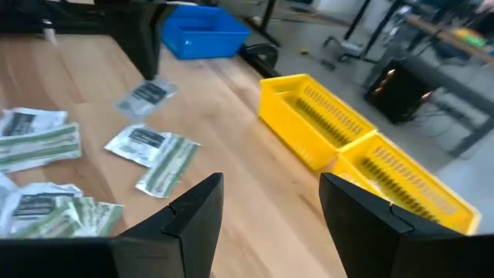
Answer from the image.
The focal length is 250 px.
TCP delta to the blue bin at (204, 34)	left: 9.2 centimeters; up: 7.4 centimeters; forward: 37.1 centimeters
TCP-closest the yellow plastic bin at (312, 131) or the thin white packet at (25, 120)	the yellow plastic bin
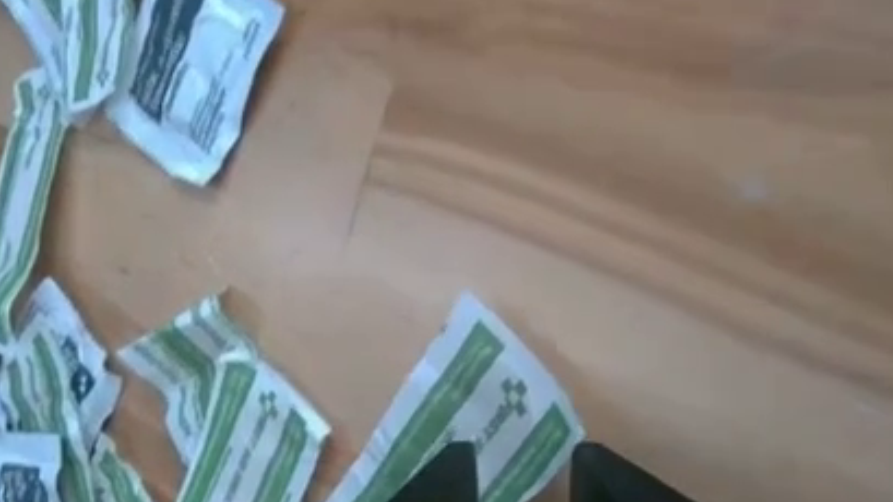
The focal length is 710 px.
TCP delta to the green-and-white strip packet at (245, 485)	left: 5.7 centimeters; down: 2.4 centimeters; forward: 3.3 centimeters
